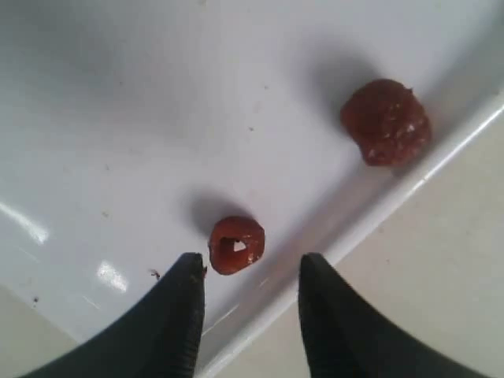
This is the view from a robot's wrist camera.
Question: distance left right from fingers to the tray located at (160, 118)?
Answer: left by 35 millimetres

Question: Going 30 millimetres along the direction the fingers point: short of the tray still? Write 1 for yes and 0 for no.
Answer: 1

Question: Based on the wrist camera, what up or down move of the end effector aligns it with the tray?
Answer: up by 38 millimetres

